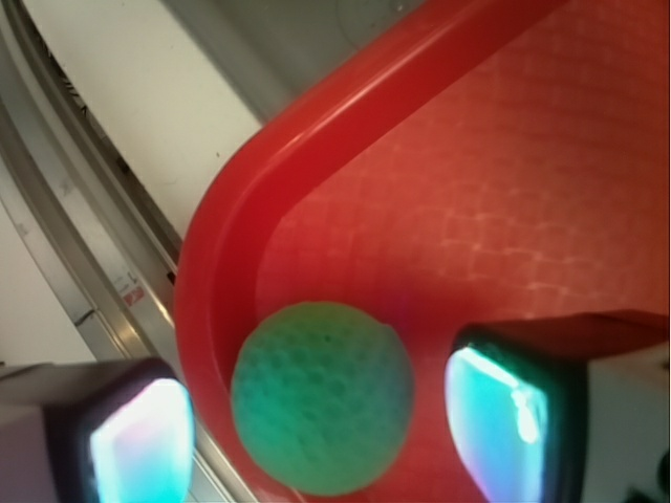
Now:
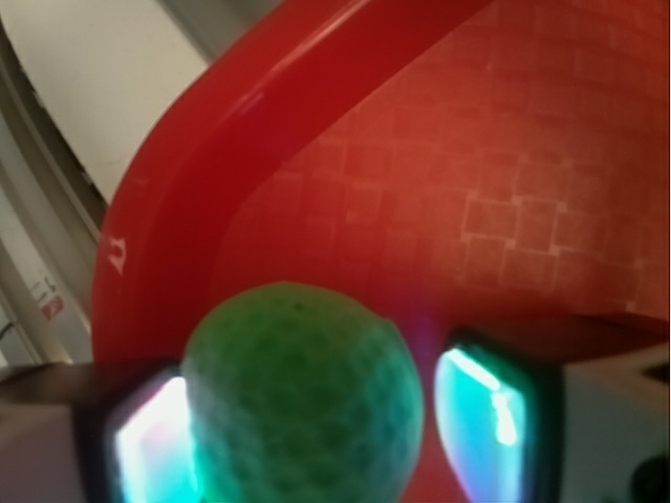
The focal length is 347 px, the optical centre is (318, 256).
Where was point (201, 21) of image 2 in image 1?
[245, 76]
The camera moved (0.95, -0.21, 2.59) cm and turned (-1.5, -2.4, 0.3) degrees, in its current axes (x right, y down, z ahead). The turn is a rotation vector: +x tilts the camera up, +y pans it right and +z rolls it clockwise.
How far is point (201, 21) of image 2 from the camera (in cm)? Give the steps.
Same point in image 1: (245, 76)
Lens distortion: too large to triangulate
Depth by eye ≈ 8.0 cm
